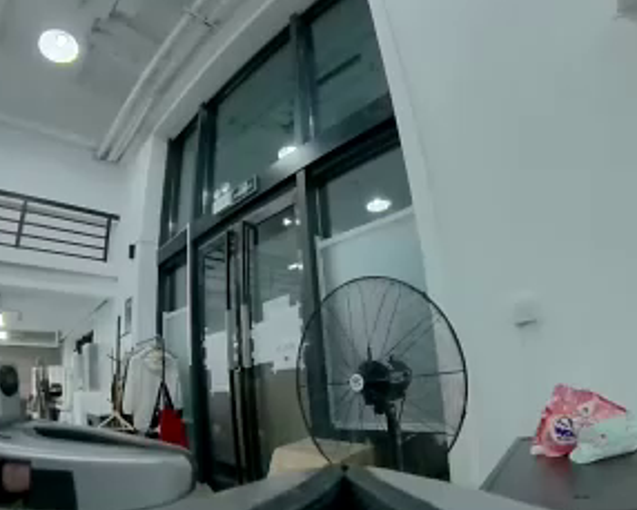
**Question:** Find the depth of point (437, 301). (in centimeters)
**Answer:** ~136.4 centimeters

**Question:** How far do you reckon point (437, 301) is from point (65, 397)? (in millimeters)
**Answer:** ~4933 millimeters

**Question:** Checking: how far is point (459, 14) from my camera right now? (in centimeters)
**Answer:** ~159.4 centimeters

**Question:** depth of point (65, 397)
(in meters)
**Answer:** ~3.745 meters

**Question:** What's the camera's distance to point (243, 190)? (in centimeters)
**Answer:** ~296.8 centimeters

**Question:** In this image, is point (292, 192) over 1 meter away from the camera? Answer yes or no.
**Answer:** yes

